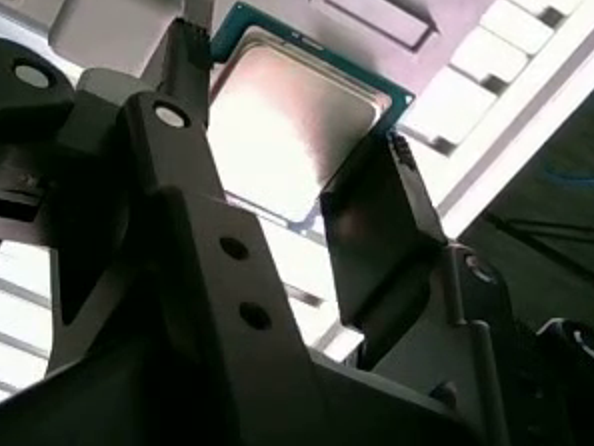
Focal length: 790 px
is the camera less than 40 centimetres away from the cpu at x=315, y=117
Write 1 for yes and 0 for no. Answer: 1
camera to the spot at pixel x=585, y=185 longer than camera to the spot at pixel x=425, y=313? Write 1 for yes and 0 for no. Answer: 1
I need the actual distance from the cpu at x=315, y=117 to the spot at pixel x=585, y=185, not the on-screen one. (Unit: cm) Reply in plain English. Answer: The cpu at x=315, y=117 and the spot at pixel x=585, y=185 are 142.4 centimetres apart.
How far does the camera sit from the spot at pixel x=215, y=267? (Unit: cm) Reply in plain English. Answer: The spot at pixel x=215, y=267 has a depth from the camera of 8.6 centimetres.
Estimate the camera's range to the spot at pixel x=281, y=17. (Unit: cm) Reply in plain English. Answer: In camera coordinates, the spot at pixel x=281, y=17 has a depth of 34.9 centimetres.
